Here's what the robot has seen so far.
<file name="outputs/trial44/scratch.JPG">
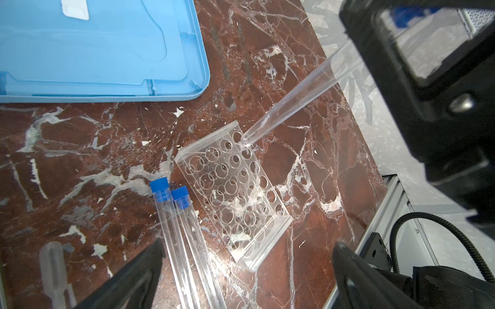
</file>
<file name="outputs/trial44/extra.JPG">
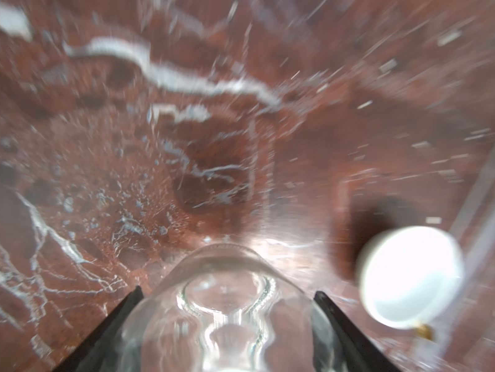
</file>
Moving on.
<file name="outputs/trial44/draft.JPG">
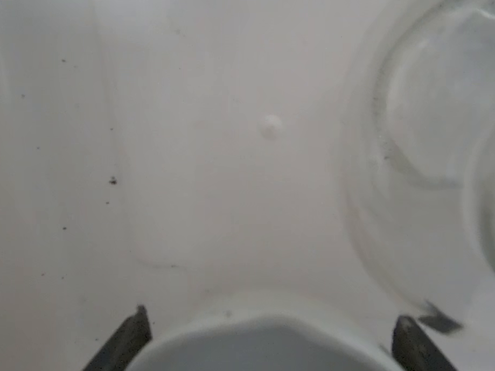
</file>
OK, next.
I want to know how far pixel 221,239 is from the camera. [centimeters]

12.9cm

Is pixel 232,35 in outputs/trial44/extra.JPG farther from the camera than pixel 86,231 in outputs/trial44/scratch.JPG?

No

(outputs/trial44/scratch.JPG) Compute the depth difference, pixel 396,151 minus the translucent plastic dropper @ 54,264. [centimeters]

33.8cm

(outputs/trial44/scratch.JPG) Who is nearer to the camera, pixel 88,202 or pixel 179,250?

Pixel 88,202

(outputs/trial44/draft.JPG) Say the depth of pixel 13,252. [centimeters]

14.1cm

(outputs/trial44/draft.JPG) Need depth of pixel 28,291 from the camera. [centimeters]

14.9cm

